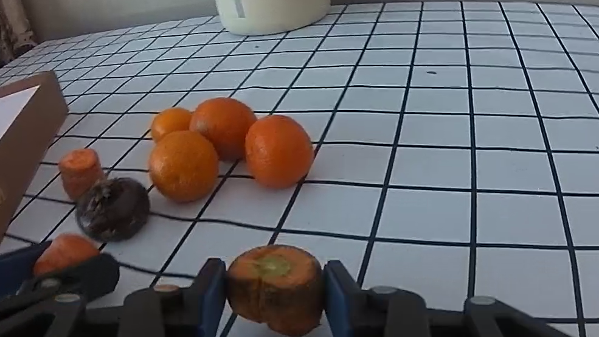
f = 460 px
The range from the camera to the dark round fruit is 227 mm.
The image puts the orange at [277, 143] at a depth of 234 mm.
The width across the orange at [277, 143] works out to 36 mm.
